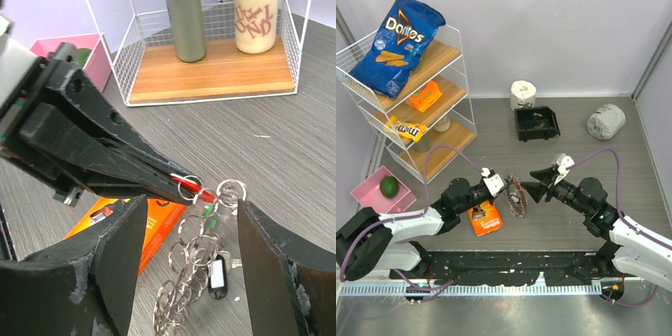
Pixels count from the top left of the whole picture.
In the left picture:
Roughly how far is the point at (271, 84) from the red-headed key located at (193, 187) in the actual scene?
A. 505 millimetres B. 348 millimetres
B
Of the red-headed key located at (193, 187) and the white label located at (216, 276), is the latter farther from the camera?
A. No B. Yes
B
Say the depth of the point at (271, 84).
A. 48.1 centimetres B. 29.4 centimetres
A
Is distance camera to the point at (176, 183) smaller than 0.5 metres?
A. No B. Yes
B
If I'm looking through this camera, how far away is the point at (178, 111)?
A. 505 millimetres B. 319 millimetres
A
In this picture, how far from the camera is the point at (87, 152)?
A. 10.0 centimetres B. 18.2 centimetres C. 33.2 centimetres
B
